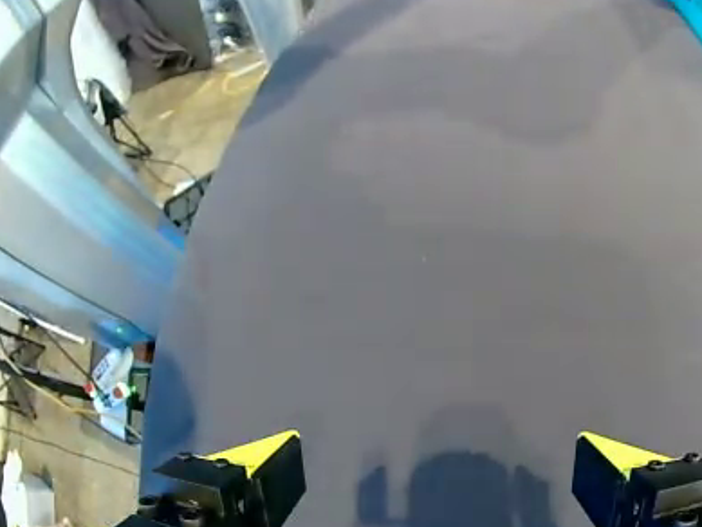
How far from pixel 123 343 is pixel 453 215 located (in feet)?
3.040

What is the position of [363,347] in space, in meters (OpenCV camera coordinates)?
(0.008, 0.060, 0.268)

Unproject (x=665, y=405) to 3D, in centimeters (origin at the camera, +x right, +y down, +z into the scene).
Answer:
(21.0, 9.5, 17.9)

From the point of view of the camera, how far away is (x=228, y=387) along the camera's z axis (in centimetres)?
28.8

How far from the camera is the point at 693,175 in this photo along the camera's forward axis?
0.795 ft

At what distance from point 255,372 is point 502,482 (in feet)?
0.653

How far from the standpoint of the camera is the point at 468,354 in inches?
9.54

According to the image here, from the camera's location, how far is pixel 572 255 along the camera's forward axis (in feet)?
0.817

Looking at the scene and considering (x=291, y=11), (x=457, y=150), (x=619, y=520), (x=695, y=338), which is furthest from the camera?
(x=291, y=11)

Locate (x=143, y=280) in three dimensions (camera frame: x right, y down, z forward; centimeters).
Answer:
(-39.4, 2.1, 63.8)

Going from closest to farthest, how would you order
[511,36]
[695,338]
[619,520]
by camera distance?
[619,520], [695,338], [511,36]

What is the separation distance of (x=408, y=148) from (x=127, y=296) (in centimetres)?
58.0

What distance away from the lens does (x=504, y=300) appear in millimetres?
251

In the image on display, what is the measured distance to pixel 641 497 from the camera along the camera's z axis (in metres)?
0.049

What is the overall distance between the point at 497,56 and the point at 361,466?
17.29 inches

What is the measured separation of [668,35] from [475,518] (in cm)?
66.4

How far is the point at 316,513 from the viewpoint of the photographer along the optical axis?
22.5cm

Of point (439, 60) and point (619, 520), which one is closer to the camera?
point (619, 520)

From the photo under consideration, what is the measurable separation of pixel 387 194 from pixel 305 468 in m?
0.228

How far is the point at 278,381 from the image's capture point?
0.276 meters

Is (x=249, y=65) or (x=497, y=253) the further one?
(x=249, y=65)

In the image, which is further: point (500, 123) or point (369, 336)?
point (500, 123)

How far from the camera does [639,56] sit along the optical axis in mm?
329
